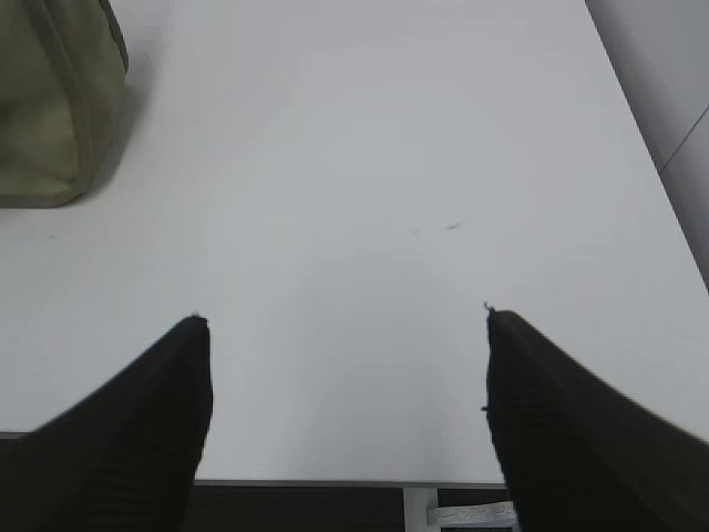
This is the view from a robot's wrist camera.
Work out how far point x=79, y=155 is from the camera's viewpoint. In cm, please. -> Approximately 41.2 centimeters.
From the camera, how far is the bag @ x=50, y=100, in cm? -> Maybe 38.1 centimeters.
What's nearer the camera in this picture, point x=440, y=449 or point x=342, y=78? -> That would be point x=440, y=449.
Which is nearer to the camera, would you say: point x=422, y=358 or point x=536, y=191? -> Looks like point x=422, y=358.
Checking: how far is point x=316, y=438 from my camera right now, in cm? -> Roughly 33.4 centimeters from the viewpoint.
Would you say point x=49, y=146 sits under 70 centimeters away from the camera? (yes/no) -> Yes
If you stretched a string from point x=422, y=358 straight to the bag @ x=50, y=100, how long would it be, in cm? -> I'd say 31.2 centimeters.
